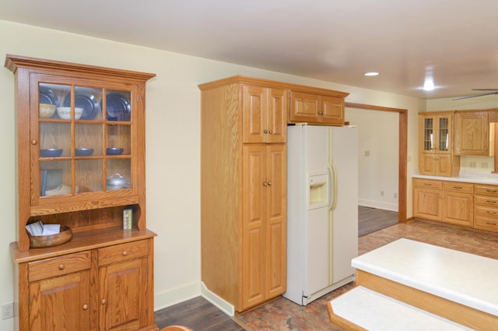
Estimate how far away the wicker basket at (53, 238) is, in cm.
229.9
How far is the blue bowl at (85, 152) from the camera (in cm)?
244.1
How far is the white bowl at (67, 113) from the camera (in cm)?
233.8
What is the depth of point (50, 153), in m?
2.305
